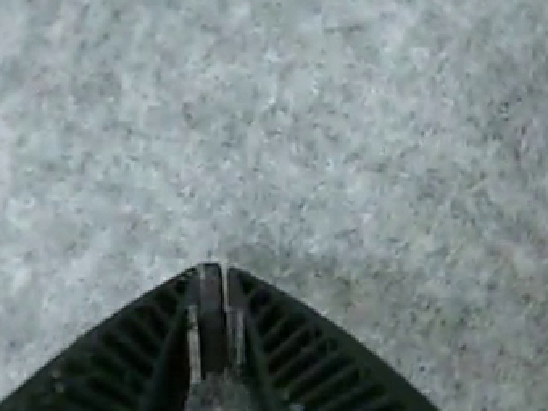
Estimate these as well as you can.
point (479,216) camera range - 13.5 centimetres
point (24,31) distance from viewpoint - 12.1 centimetres
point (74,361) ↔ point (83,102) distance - 4.6 centimetres
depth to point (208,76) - 12.6 centimetres
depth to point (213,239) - 12.9 centimetres
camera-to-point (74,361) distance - 10.1 centimetres
